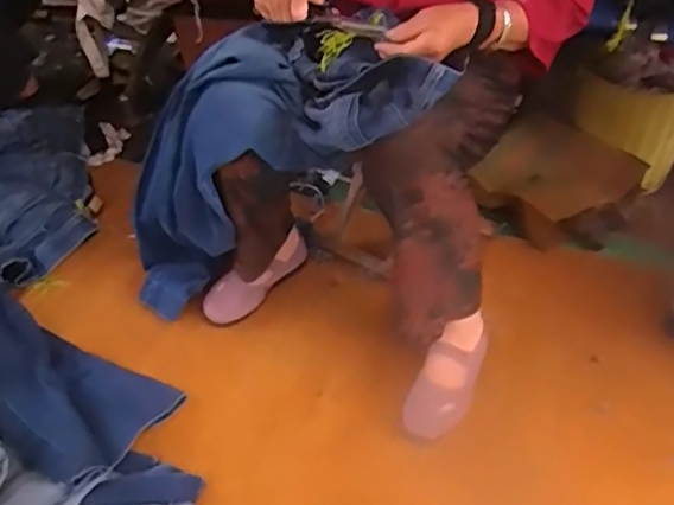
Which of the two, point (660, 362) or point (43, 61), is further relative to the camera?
point (43, 61)

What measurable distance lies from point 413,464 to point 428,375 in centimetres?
13.0

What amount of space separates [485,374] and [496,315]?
13.3 centimetres

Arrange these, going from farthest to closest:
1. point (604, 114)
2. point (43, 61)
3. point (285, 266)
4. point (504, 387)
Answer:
point (43, 61)
point (604, 114)
point (285, 266)
point (504, 387)

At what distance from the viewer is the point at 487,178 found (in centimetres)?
136.1

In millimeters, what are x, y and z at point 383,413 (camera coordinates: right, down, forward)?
(70, 242, 1028)

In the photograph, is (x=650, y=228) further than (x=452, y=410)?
Yes

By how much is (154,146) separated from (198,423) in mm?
427

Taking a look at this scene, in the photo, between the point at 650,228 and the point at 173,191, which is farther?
the point at 650,228

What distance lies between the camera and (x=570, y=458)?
3.153 ft

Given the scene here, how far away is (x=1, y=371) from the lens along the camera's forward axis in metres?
1.033

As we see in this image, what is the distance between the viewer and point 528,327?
113.9 cm

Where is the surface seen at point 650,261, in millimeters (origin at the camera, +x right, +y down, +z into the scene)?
(589, 17, 1282)

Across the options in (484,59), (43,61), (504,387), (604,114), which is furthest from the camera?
(43,61)

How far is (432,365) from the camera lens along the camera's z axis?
40.14 inches

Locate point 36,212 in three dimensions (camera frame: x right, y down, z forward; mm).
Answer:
(-551, -73, 1253)

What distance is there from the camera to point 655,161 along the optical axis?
4.446 feet

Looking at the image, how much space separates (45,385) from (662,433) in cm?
89.7

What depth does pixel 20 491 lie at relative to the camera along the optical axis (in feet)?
2.970

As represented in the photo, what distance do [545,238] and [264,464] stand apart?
0.677 m

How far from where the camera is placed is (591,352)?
1.094m

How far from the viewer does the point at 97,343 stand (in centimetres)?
114.6

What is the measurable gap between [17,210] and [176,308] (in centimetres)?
36.8
